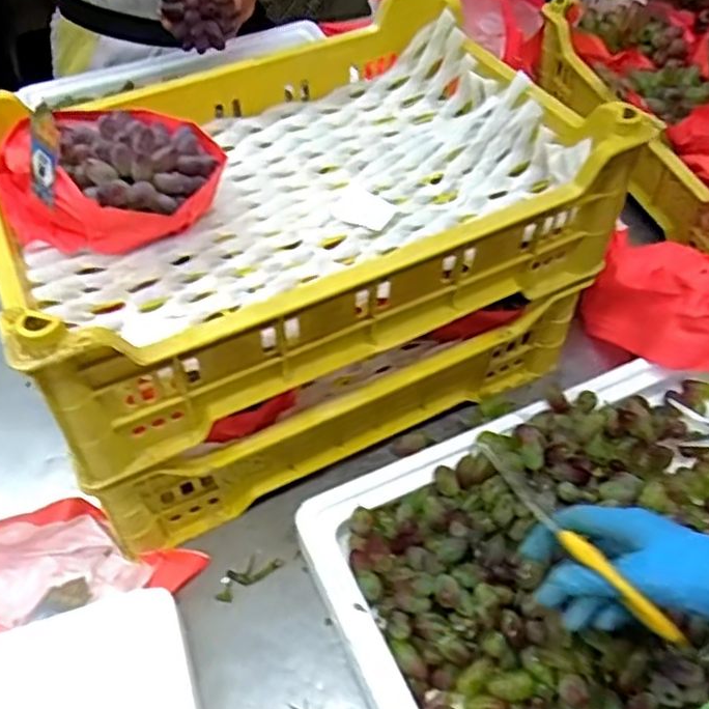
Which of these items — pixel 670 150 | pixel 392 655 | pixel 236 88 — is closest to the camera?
pixel 392 655

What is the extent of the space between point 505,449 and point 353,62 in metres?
0.40

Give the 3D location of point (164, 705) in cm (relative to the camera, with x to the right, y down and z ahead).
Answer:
(-13.8, 25.4, 50.5)

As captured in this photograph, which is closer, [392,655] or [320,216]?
[392,655]

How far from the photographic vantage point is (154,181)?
50.6 centimetres

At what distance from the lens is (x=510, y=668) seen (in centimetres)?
50.7

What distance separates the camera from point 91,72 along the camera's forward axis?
2.968 ft

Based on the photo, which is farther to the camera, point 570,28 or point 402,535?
point 570,28

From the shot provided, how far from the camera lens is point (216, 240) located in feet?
1.84

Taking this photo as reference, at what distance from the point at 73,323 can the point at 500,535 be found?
365 millimetres

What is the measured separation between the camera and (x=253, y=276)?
539 millimetres

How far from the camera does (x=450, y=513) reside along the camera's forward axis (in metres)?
0.57

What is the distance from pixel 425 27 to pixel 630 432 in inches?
16.23

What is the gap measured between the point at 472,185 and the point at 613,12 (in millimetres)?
359

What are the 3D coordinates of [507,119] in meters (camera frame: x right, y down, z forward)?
(0.131, -0.201, 0.590)

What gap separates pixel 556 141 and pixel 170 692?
1.716 ft

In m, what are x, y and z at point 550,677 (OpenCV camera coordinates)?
(0.137, 0.226, 0.499)

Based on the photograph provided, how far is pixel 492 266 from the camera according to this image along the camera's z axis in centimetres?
53.7

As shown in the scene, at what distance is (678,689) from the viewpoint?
0.49 meters

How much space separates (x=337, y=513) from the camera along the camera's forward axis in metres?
0.57

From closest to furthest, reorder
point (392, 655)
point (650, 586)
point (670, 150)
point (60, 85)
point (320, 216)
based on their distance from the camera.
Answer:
point (650, 586), point (392, 655), point (320, 216), point (670, 150), point (60, 85)

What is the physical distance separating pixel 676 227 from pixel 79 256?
24.29 inches

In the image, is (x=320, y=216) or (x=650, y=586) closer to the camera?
(x=650, y=586)
